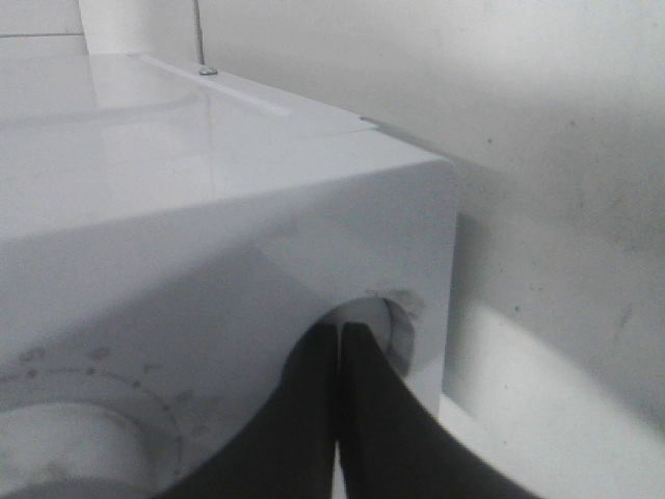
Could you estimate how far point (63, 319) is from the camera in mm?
82

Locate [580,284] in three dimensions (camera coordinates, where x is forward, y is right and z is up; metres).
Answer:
(0.107, 0.051, -0.011)

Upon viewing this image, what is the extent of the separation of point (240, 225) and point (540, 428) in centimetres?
8.8

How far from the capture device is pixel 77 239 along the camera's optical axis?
0.265ft

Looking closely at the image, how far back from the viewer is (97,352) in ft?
0.28

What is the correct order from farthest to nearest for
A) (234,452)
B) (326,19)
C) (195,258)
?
(326,19)
(195,258)
(234,452)

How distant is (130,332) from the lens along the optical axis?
0.09 meters

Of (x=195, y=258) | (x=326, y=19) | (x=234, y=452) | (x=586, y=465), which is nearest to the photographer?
(x=234, y=452)

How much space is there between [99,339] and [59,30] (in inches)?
31.05

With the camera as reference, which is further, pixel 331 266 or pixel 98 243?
pixel 331 266

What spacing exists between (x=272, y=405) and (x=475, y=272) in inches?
2.84

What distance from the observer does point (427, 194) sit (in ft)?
0.37

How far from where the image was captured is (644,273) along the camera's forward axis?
3.73 inches

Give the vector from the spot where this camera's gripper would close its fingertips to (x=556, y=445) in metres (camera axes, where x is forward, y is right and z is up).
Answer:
(0.002, 0.052, -0.019)

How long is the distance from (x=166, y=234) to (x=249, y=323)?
0.02 metres

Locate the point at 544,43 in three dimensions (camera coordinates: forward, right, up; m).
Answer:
(0.104, 0.042, 0.037)

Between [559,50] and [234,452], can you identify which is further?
[559,50]

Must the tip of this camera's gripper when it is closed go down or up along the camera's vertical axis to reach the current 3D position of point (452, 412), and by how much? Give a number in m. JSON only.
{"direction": "down", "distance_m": 0.024}

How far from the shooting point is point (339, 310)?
0.360 feet

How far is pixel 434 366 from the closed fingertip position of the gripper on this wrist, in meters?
0.03

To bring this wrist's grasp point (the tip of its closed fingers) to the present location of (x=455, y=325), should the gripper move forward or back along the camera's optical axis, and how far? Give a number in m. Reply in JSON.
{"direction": "forward", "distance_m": 0.027}

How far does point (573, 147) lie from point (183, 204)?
0.246 feet

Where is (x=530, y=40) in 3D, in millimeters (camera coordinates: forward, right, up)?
(107, 40, 39)

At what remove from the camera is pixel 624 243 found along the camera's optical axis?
97mm

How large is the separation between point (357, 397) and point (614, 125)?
6.6 centimetres

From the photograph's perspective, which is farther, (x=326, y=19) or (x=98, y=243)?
(x=326, y=19)

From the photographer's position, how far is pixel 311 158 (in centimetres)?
11.4
